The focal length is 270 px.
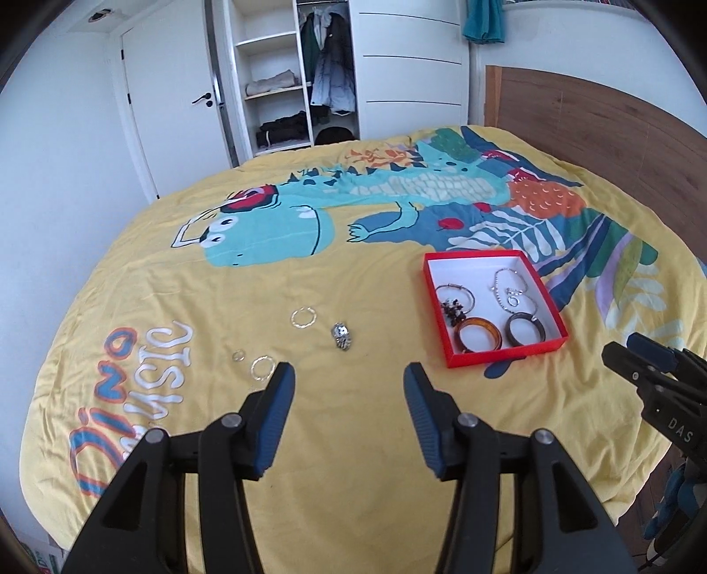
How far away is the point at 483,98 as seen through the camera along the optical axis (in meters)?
1.175

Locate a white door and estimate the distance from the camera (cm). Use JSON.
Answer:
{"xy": [168, 111], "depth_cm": 132.3}

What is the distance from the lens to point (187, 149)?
1.578 m

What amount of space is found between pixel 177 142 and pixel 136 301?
1.805 m

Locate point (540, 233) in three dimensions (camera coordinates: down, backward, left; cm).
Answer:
(-15.7, -52.8, -46.1)

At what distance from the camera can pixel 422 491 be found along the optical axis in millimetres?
233

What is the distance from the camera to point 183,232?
69.4 cm

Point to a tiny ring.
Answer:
(239, 356)

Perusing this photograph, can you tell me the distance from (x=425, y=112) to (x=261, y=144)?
104.7cm

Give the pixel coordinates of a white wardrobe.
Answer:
(411,66)

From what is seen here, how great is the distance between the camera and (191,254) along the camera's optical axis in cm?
59.1

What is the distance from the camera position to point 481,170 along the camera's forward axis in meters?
0.785

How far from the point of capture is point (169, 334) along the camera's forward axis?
1.348 ft

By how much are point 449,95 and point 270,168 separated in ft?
4.048

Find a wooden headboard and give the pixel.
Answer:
[619, 128]

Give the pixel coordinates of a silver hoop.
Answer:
[304,317]

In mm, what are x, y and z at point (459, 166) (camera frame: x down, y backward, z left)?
(-489, -865, -405)

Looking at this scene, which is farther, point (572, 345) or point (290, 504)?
point (572, 345)

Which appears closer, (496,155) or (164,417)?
(164,417)

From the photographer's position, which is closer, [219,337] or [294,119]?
[219,337]

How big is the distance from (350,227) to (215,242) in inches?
13.40

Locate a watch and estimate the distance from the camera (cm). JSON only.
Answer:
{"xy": [341, 336], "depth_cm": 39.9}

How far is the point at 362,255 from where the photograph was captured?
1.705ft
